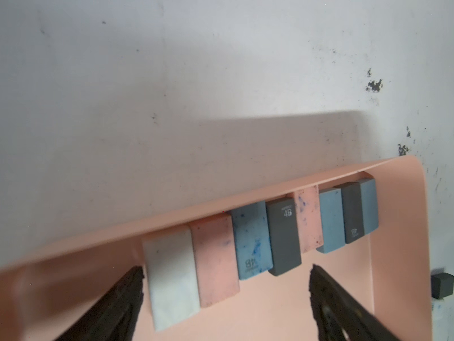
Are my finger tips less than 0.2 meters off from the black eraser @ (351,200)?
Yep
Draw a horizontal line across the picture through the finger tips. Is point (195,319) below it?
Yep
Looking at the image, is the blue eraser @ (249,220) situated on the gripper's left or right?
Right
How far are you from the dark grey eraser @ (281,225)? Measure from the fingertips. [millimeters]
~53 millimeters
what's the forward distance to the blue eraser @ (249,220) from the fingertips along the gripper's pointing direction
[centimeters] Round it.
~3 centimeters
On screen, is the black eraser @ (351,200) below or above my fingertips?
Above
